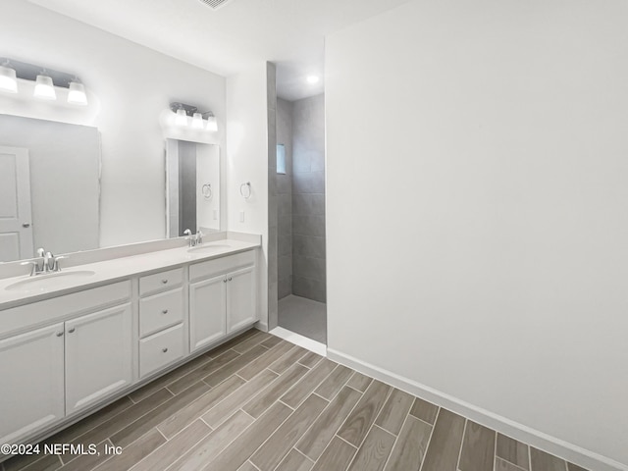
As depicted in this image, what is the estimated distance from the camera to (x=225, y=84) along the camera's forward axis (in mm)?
3094

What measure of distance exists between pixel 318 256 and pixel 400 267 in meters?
1.88

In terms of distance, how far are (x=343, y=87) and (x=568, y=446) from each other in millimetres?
2536

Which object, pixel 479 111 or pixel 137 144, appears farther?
pixel 137 144

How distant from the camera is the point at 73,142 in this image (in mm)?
2092

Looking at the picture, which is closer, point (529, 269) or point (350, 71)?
point (529, 269)

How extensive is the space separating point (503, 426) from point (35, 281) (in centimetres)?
290

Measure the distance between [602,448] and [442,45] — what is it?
230cm

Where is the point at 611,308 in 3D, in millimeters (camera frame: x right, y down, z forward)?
(1411, 346, 1400)

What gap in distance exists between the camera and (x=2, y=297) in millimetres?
1484

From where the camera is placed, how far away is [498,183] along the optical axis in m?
1.64

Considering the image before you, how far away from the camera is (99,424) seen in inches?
69.2

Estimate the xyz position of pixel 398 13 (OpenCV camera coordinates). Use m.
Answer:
(0.55, -1.43, 1.91)

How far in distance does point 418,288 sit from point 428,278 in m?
0.10

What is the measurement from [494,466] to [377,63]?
8.05 feet

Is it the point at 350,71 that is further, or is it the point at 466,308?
the point at 350,71

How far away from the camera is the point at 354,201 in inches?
87.2

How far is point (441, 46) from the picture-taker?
1.77m

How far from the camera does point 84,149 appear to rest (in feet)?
7.06

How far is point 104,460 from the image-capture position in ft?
4.98

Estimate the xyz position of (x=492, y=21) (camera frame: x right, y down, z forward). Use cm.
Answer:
(97, -117, 161)

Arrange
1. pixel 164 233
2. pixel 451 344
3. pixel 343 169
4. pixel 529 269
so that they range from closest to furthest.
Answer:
1. pixel 529 269
2. pixel 451 344
3. pixel 343 169
4. pixel 164 233

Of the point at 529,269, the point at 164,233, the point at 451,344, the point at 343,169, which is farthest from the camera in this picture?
the point at 164,233
